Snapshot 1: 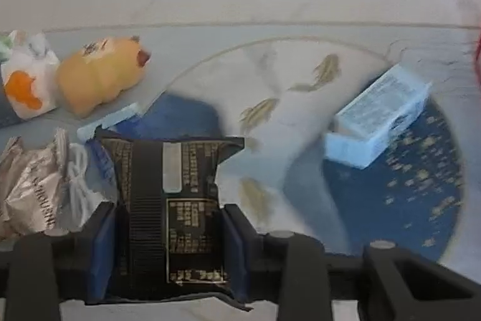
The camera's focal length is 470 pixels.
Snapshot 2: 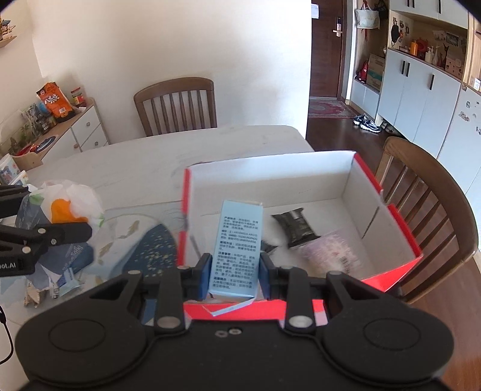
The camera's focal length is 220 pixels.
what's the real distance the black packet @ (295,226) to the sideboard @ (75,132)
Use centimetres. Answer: 116.5cm
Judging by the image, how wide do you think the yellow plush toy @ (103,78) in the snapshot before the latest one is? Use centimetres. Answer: 4.8cm
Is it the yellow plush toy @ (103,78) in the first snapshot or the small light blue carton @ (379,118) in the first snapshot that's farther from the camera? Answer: the yellow plush toy
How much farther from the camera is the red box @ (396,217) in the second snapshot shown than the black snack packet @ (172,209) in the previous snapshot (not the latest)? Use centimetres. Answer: 10.4cm
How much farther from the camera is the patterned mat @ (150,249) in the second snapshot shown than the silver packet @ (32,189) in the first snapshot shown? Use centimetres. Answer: 6.4cm
